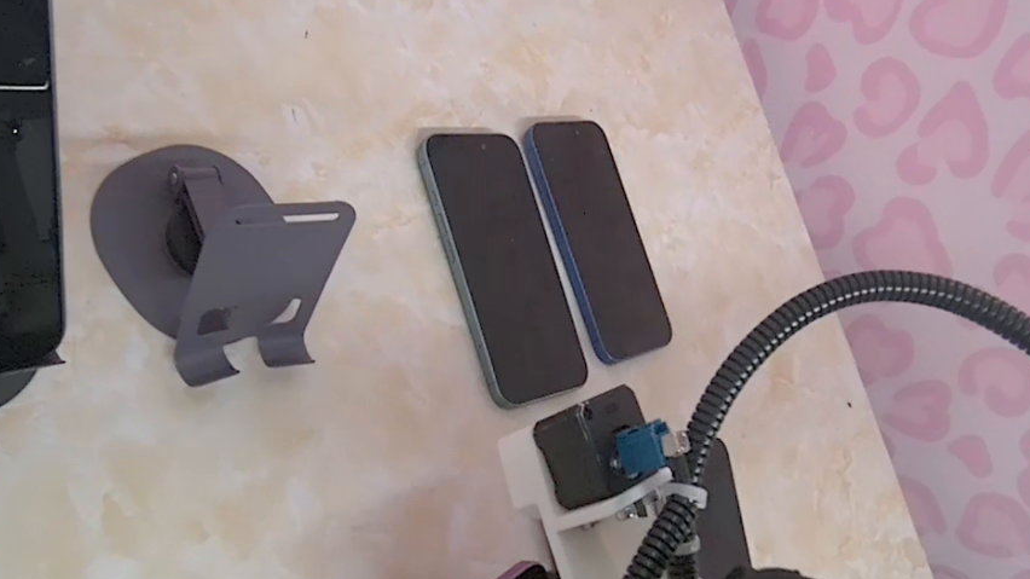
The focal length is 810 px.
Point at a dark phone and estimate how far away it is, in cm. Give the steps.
Pixel: (567, 149)
Endpoints: (557, 122), (637, 355)
Apparent size = √((637 - 557)² + (355 - 122)²) = 246 px
True size ≈ 14.7 cm
Depth = focal length · true size / apparent size = 810 · 14.7 / 246 = 48.4 cm
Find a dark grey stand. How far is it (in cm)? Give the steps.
Pixel: (220, 260)
Endpoints: (94, 236), (317, 302)
Apparent size = √((317 - 94)² + (302 - 236)²) = 233 px
True size ≈ 9.0 cm
Depth = focal length · true size / apparent size = 810 · 9.0 / 233 = 31.3 cm
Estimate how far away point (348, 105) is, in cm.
42.3
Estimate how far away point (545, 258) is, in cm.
47.4
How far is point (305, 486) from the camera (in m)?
0.353
